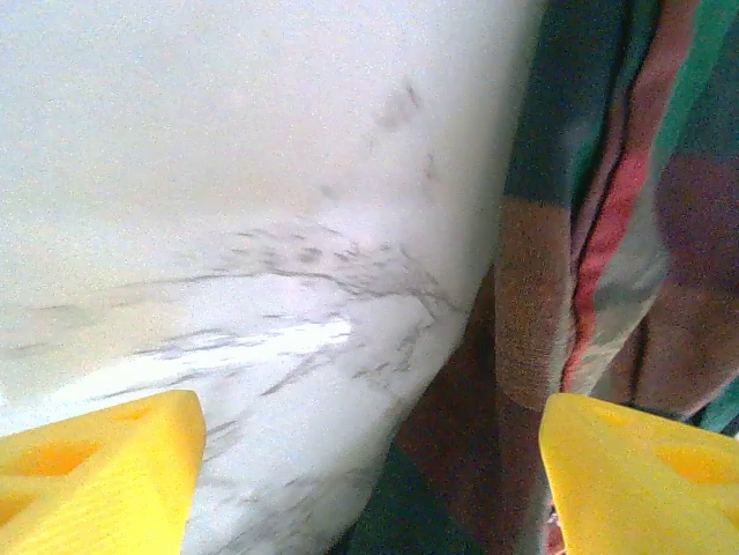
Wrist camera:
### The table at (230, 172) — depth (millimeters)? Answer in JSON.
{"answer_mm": 101}

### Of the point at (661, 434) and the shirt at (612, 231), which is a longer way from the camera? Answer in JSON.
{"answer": "shirt at (612, 231)"}

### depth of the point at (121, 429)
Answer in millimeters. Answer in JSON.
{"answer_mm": 74}

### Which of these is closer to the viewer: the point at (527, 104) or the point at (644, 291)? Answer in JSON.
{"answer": "point at (527, 104)"}

